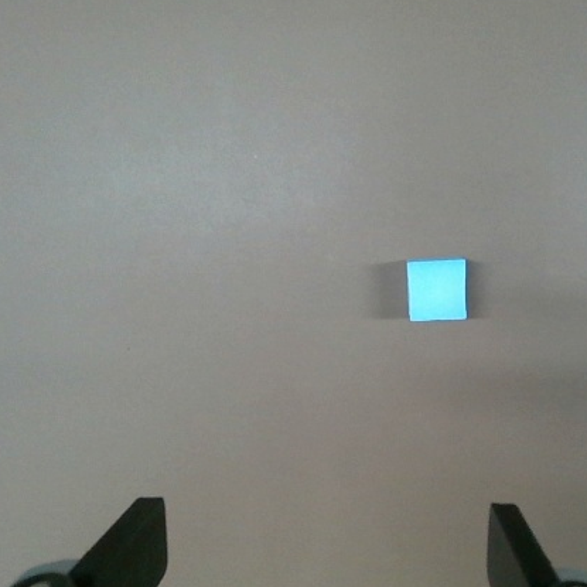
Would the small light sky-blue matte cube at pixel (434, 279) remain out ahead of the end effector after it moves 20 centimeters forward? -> yes
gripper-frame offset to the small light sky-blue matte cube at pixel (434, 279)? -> Using the gripper's own axes, the move from the fingertips to the small light sky-blue matte cube at pixel (434, 279) is 84 millimeters right, 76 millimeters up and 405 millimeters forward.
